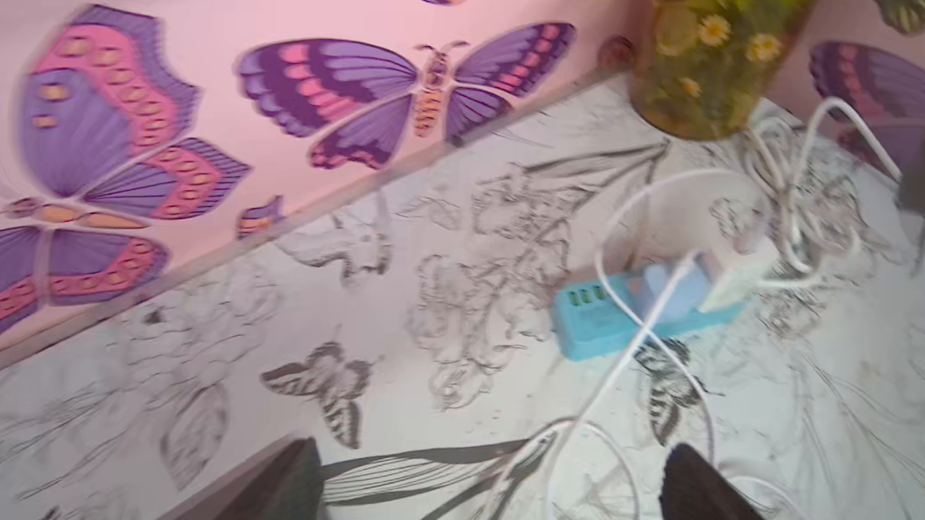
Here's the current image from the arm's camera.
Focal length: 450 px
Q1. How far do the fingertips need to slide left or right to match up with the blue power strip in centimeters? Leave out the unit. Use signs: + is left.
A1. -8.0

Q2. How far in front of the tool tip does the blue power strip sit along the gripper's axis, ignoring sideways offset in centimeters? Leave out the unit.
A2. 21.2

